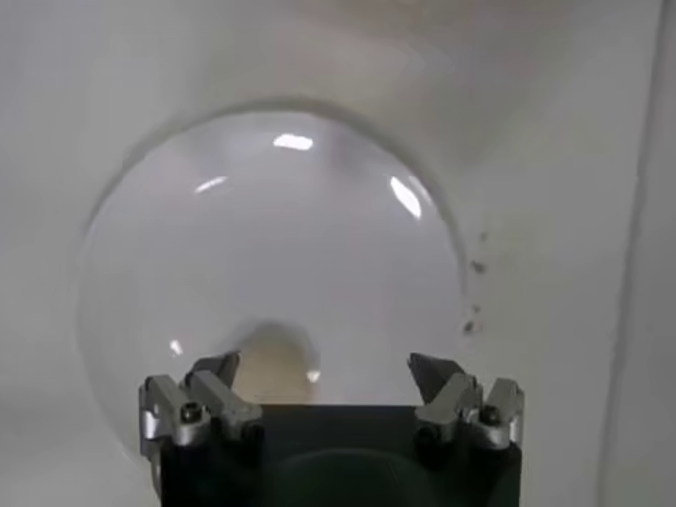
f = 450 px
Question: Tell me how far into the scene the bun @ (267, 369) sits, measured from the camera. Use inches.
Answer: 14.7

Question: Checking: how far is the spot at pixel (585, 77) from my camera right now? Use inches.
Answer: 17.4

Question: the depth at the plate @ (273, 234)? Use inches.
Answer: 14.8

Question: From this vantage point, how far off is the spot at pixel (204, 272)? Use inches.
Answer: 14.3

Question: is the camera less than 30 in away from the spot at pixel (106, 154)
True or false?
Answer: True.

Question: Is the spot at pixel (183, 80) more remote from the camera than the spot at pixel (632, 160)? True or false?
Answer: False.

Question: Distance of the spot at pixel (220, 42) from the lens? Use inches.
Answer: 14.7

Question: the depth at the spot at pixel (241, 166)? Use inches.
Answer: 14.2

